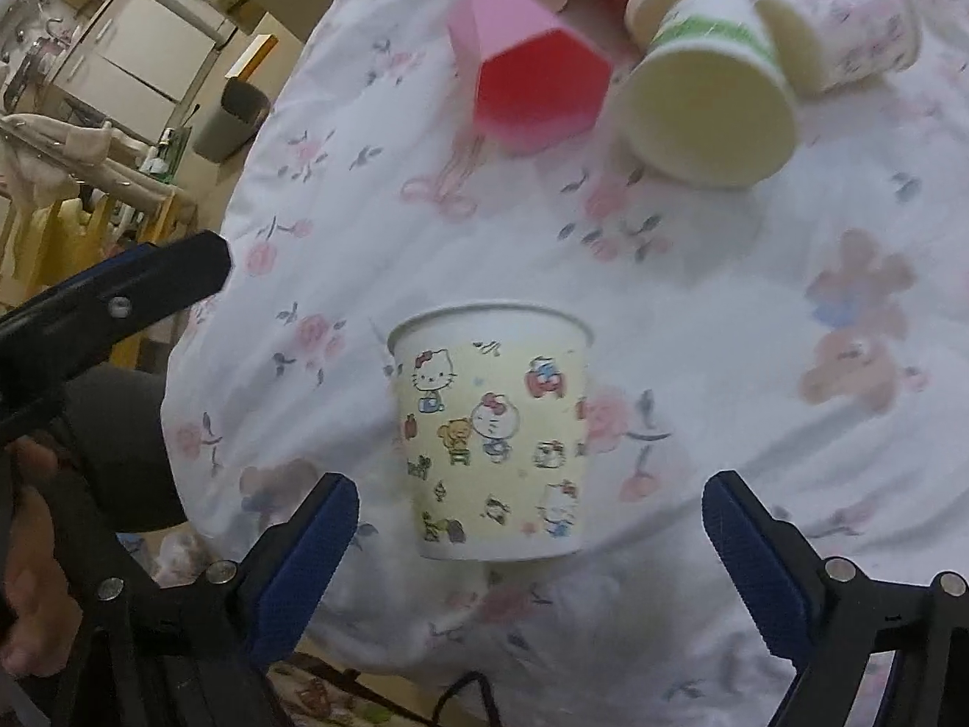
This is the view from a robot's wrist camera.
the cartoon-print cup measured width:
5.6 cm
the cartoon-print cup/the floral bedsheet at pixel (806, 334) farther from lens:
the floral bedsheet
